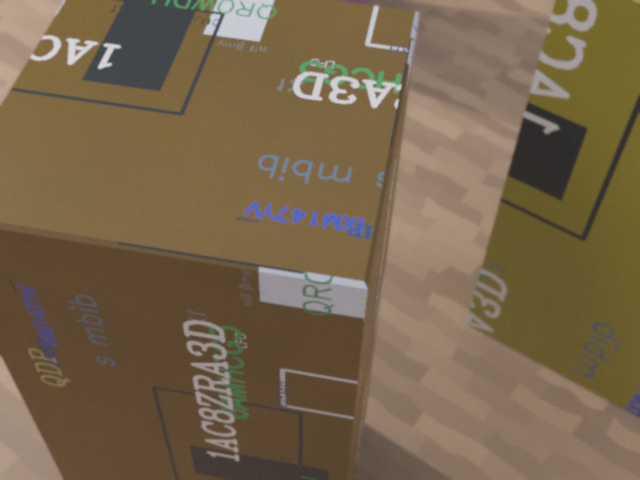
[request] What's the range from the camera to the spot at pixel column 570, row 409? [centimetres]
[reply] 33.7cm.
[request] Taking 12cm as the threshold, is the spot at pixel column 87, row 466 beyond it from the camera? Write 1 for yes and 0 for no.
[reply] 1
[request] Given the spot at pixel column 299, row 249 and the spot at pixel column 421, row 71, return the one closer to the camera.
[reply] The spot at pixel column 299, row 249.
